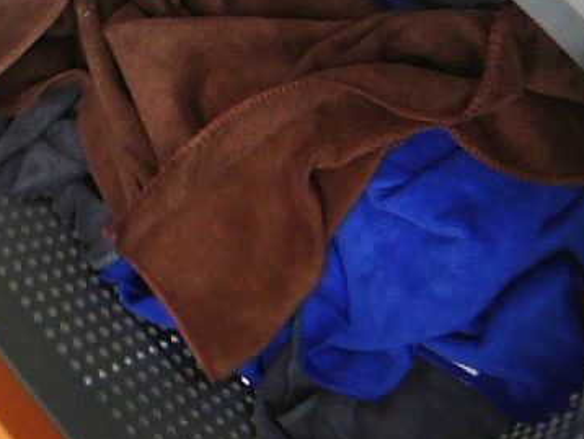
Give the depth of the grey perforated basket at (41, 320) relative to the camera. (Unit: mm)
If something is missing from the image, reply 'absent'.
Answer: About 389 millimetres from the camera.
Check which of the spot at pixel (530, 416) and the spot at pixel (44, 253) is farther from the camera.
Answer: The spot at pixel (44, 253) is farther.
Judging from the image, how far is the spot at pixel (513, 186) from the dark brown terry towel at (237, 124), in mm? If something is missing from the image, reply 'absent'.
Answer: Roughly 120 millimetres in a straight line.
